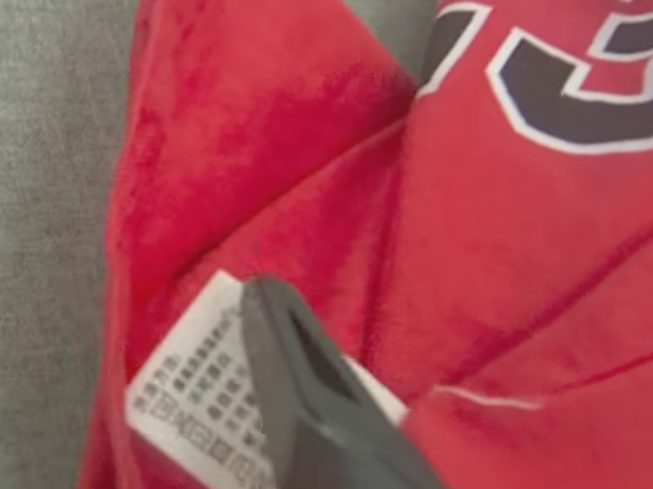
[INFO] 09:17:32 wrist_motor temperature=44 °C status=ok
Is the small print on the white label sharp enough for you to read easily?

No, the image is soft and blurry, so the small print is hard to read.

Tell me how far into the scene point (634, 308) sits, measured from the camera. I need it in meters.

I'd say 0.139 m.

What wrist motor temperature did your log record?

The log recorded a wrist motor temperature of 44 °C.

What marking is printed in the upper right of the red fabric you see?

Dark characters with white outlines

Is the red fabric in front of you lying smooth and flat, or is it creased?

The red fabric is creased, with visible folds running across it.

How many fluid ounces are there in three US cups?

Three US cups equal 24 US fluid ounces.

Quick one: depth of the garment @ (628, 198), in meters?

About 0.157 m.

